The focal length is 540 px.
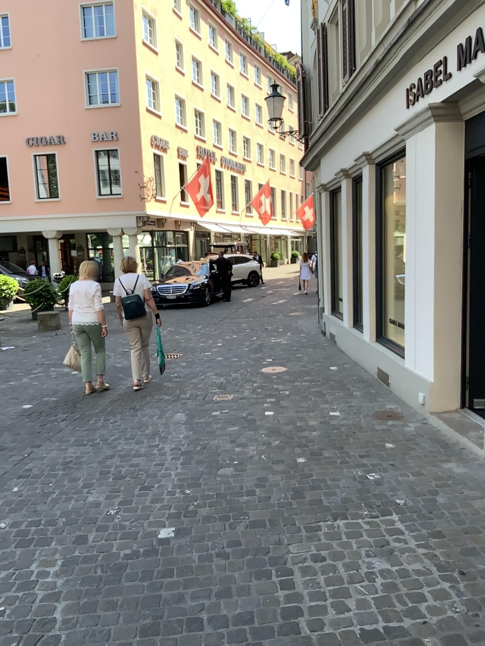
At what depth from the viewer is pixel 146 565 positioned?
2797mm

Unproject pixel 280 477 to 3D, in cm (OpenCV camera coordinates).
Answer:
(26, 108, 375)

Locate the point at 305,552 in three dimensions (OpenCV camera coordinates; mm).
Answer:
(322, 1199, 2799)

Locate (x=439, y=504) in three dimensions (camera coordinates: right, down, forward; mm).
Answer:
(1160, 1088, 3203)

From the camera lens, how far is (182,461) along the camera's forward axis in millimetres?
4148

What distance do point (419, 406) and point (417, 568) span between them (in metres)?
2.53

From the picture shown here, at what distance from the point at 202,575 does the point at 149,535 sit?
537 millimetres

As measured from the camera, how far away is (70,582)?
2.69 m

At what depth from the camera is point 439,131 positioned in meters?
4.45

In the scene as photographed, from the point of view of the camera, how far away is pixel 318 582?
8.36 feet

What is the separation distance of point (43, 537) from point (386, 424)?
2.87 meters

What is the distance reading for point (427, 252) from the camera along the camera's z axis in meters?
4.75

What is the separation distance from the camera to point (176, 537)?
304 cm

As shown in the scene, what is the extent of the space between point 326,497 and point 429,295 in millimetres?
2190

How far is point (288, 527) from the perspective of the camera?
3.07 m

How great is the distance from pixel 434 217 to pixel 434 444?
6.21 ft

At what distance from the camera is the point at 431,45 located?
14.0 ft
